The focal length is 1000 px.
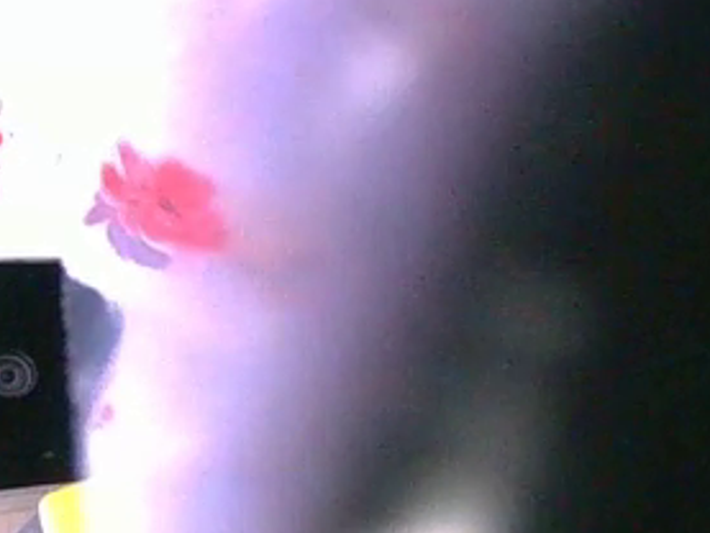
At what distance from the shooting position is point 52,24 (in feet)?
2.458

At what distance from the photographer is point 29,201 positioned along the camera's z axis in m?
0.738

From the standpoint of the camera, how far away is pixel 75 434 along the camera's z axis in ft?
0.598

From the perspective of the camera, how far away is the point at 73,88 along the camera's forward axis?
2.461 ft

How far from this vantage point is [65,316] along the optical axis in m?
0.192

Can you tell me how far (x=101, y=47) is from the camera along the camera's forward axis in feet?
2.480
